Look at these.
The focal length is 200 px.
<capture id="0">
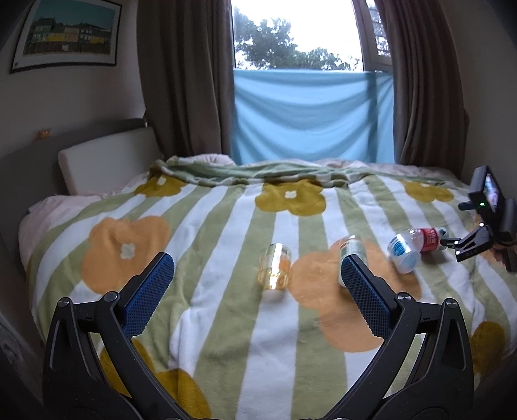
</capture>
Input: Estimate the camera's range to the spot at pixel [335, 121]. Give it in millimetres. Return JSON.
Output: {"result_mm": 1000}
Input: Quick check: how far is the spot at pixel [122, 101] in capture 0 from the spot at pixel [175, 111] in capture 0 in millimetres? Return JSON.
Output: {"result_mm": 346}
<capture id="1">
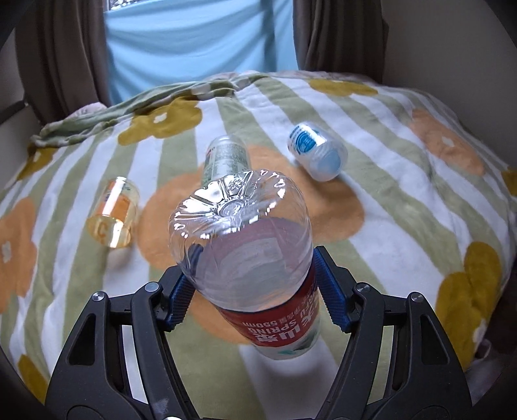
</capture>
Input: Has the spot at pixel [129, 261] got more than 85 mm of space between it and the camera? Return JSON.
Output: {"result": true}
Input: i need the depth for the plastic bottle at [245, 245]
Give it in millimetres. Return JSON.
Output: {"result_mm": 70}
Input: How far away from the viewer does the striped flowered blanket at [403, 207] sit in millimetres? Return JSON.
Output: {"result_mm": 211}
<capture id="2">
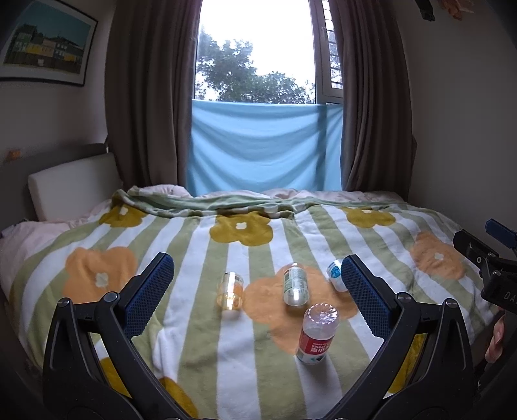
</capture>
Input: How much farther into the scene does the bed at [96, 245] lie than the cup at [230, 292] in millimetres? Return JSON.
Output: {"result_mm": 71}
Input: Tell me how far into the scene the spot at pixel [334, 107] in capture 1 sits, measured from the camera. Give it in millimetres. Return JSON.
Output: {"result_mm": 410}
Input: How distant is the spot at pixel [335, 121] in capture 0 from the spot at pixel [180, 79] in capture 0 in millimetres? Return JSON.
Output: {"result_mm": 839}
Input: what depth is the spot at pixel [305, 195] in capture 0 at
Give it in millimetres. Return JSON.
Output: {"result_mm": 673}
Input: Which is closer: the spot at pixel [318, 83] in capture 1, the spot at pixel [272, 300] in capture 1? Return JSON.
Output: {"result": "spot at pixel [272, 300] in capture 1"}
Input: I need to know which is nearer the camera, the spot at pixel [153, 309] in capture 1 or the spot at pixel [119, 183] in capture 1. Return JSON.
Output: {"result": "spot at pixel [153, 309] in capture 1"}
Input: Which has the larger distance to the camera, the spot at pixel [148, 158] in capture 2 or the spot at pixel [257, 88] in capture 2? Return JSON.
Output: {"result": "spot at pixel [257, 88] in capture 2"}
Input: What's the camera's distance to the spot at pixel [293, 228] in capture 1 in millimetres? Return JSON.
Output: {"result_mm": 75}
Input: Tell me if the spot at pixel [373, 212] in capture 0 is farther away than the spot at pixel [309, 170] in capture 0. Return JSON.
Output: {"result": false}
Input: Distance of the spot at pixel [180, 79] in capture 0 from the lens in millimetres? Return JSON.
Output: {"result_mm": 764}
